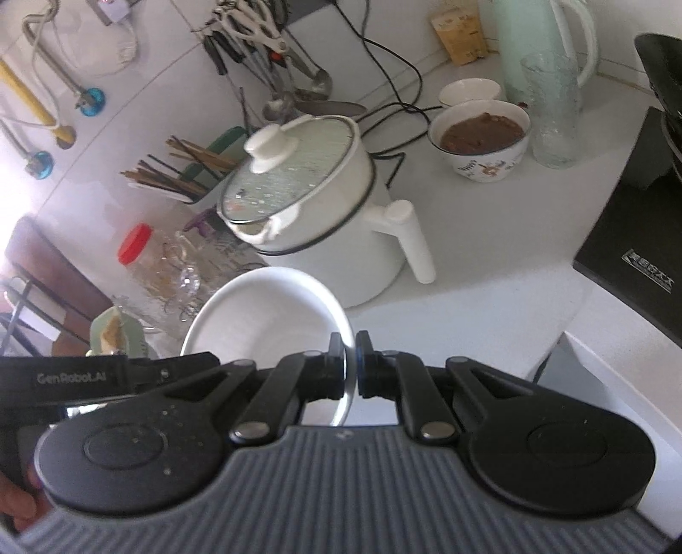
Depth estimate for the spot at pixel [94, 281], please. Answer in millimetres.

about 504 mm

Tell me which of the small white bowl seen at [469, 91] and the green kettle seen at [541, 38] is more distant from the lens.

the small white bowl

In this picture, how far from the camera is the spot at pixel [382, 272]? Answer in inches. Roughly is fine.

about 15 in

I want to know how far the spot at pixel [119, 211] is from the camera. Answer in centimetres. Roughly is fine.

about 51 cm

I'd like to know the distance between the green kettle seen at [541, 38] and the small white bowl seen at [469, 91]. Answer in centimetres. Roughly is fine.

about 18 cm

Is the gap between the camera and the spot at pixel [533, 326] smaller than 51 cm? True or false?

true

